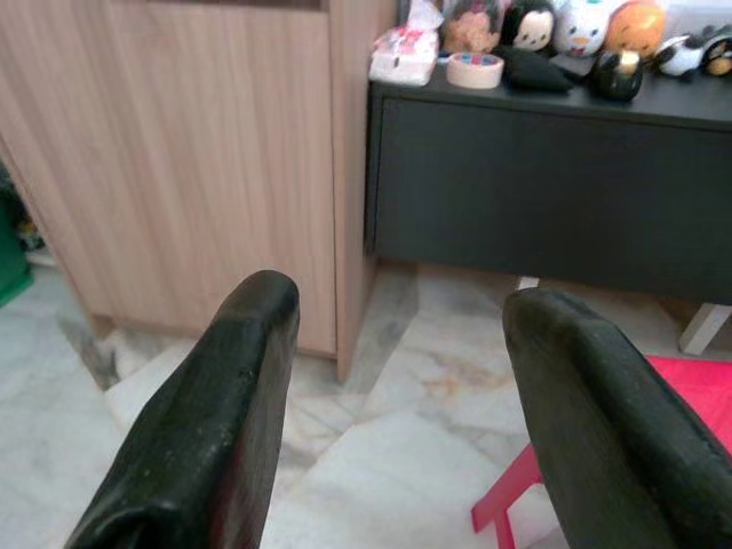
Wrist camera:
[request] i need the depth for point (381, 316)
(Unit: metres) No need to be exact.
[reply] 1.12
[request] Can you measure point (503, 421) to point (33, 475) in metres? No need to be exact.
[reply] 0.85
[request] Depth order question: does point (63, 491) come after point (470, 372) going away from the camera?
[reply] no
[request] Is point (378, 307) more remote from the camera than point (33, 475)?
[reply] yes
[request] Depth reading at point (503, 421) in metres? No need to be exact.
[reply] 0.91
